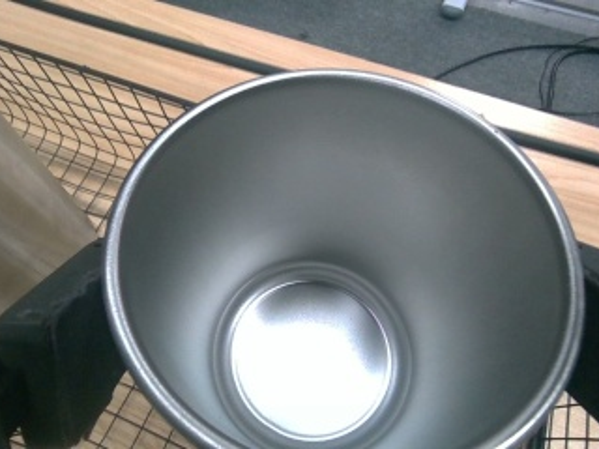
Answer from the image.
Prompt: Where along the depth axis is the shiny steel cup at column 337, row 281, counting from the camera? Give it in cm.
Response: 12.1 cm from the camera.

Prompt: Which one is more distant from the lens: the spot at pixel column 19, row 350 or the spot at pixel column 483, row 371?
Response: Probably the spot at pixel column 483, row 371.

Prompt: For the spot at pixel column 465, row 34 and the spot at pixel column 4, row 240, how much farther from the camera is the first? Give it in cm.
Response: by 115.5 cm

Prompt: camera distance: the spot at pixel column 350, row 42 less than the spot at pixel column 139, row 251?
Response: No

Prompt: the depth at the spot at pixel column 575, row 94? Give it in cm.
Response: Approximately 119.9 cm.

